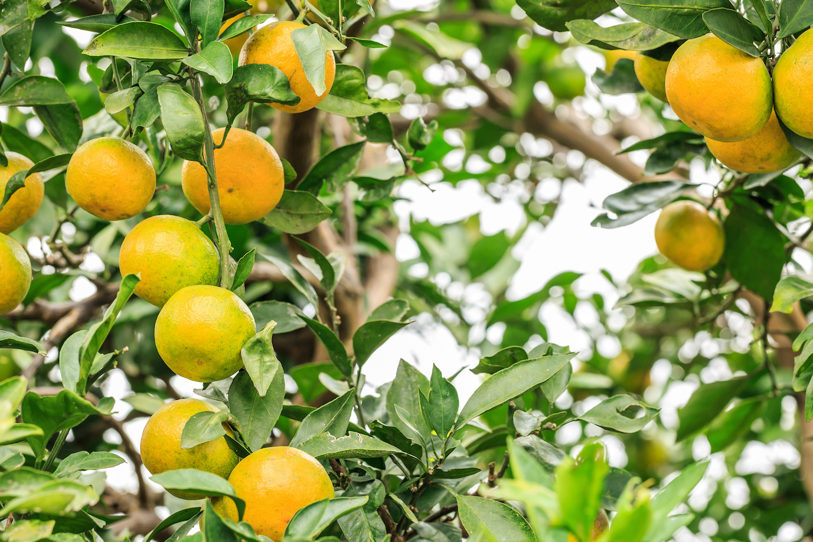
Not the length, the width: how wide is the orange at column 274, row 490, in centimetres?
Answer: 6.4 cm
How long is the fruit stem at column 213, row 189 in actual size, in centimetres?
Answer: 14.6 cm
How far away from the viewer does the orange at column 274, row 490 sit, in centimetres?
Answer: 60.4 cm
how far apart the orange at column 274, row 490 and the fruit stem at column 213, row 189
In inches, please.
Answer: 7.9 in
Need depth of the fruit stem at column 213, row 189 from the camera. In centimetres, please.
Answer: 64.5 cm
